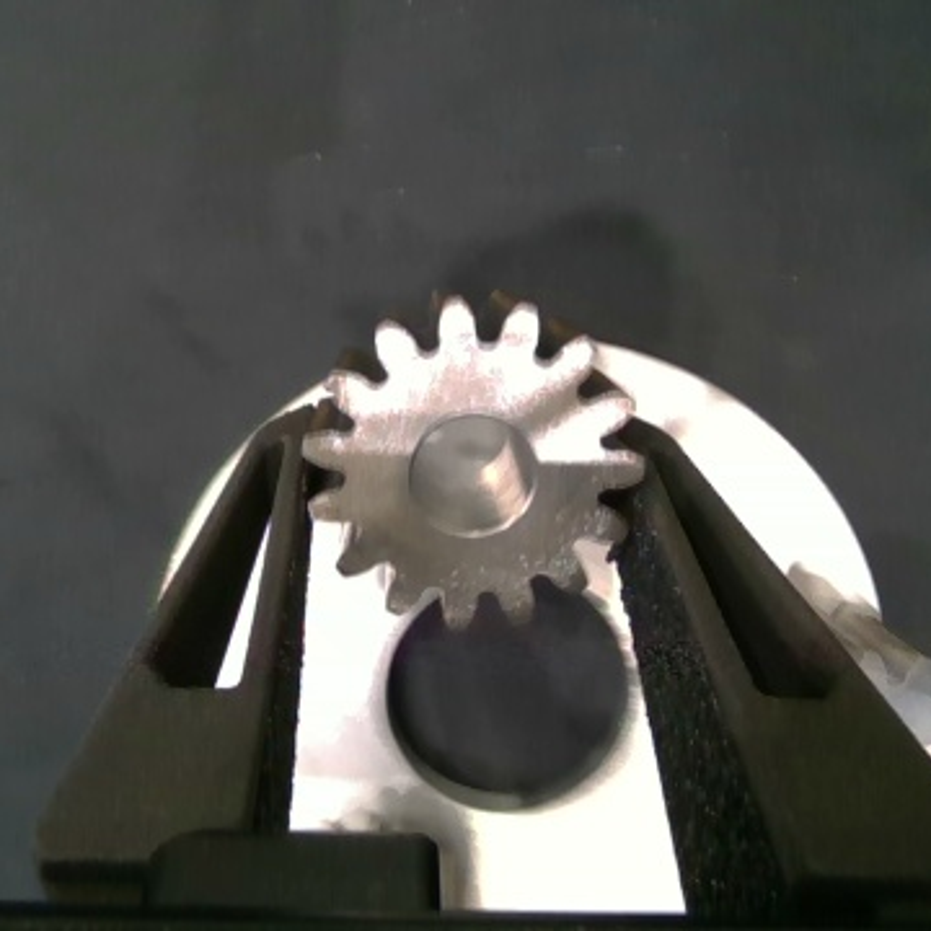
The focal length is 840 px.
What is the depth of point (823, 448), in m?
0.159
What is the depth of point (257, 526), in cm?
10.0
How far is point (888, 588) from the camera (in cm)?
16.2
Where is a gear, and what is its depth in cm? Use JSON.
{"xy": [477, 389], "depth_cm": 10.1}
